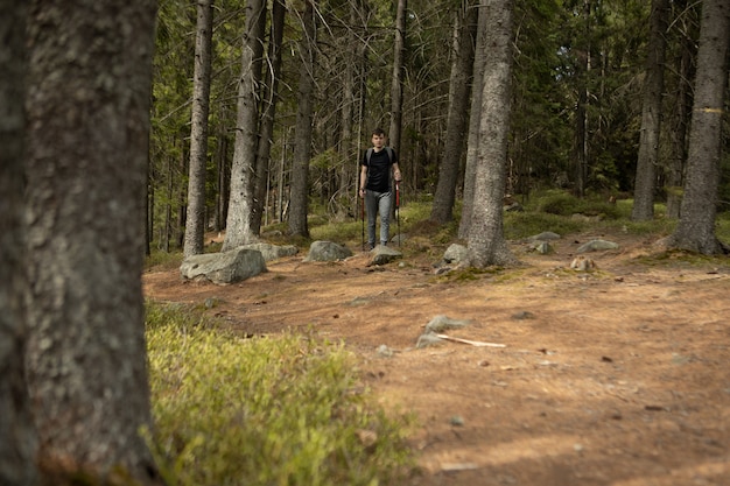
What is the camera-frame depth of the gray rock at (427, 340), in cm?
527.7
